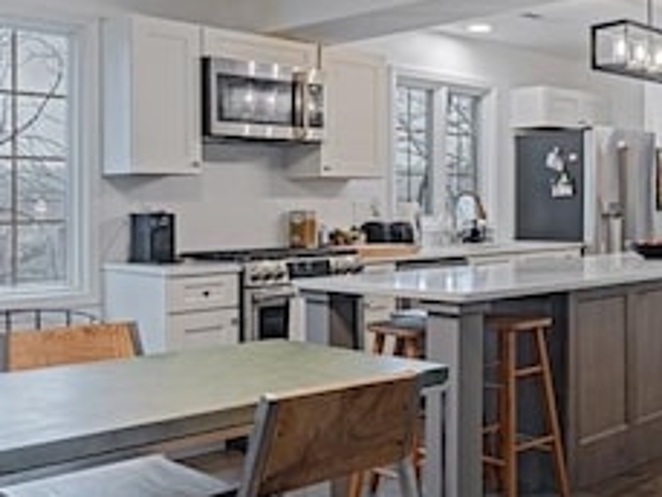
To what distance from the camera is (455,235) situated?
22.3 ft

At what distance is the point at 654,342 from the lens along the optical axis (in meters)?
4.41

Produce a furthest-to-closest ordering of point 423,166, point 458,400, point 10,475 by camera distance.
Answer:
point 423,166 > point 458,400 > point 10,475

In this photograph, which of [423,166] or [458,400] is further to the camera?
[423,166]

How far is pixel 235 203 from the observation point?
551 centimetres

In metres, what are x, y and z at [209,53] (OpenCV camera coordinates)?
(-0.64, -1.05, 5.02)

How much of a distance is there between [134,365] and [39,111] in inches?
109

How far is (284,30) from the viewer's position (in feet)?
17.2

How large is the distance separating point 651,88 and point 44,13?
5.63 metres

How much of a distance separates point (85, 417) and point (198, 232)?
136 inches

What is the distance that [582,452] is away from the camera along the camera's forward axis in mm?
3962

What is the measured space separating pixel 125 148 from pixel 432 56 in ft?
8.92

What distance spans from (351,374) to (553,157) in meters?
5.06

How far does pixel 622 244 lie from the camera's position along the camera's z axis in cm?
716

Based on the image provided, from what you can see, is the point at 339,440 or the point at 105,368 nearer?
the point at 339,440

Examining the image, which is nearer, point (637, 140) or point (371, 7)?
point (371, 7)

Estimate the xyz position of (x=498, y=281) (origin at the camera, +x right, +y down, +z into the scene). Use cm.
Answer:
(67, 13, 365)

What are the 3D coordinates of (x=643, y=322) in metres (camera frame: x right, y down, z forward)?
(1.49, 0.35, 4.34)

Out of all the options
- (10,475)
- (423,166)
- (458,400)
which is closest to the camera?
(10,475)

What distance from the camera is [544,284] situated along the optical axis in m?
3.60

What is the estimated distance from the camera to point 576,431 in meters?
3.94

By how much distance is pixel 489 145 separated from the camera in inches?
283

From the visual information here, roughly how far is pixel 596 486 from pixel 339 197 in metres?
2.70
